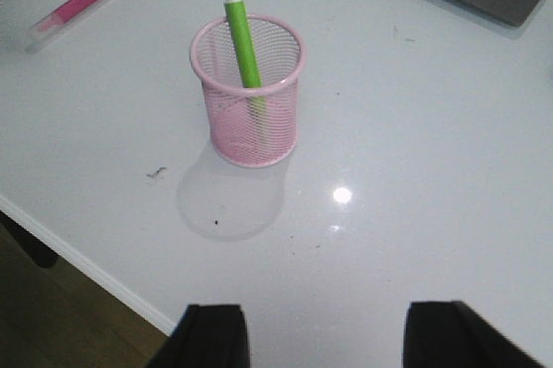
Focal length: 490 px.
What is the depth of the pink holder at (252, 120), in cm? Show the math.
True size ≈ 7.3 cm
Edge pixels: (202, 85), (296, 95)
Size in the image = √((296 − 202)² + (95 − 85)²) = 95 px
Depth = focal length × true size ÷ size in the image = 490 × 7.3 ÷ 95 = 37.7 cm
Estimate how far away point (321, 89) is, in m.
0.501
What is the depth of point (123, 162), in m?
0.443
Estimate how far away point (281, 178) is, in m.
0.443
